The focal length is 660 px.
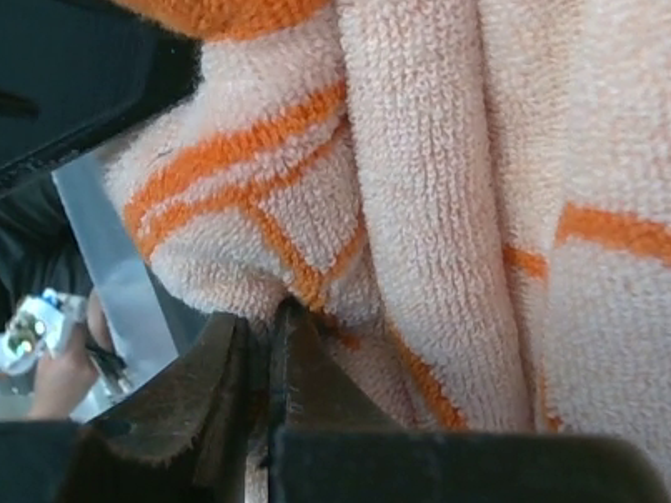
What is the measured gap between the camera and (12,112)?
0.11 meters

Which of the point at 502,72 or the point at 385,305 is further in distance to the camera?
the point at 385,305

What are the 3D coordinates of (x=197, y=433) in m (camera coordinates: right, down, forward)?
(-0.015, 0.020, 0.071)

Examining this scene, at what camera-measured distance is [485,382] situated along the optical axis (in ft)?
0.41

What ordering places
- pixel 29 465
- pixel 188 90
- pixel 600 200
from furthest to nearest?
1. pixel 188 90
2. pixel 600 200
3. pixel 29 465

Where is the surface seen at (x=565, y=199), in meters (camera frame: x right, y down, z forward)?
(0.034, -0.008, 0.101)

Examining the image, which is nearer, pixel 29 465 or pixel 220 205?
pixel 29 465

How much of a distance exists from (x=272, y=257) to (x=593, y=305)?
5.4 centimetres

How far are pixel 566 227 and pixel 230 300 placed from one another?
6.1 centimetres

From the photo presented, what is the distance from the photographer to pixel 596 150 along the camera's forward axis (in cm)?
9.1

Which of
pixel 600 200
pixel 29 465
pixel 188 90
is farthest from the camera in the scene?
pixel 188 90

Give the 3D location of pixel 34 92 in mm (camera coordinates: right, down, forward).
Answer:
(-52, -27, 108)

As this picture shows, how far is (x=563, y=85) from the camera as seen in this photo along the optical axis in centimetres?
9.7

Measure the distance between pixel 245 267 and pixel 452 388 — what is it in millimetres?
45

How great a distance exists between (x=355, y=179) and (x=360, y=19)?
29 millimetres

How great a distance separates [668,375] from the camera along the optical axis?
94 millimetres

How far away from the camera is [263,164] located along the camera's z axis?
112 mm

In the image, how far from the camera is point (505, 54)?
10.2 cm

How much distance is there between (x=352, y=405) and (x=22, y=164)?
0.238 ft

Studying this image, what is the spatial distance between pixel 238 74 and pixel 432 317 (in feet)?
0.18

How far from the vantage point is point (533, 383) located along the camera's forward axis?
127 mm

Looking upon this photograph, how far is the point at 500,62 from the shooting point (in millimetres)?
103
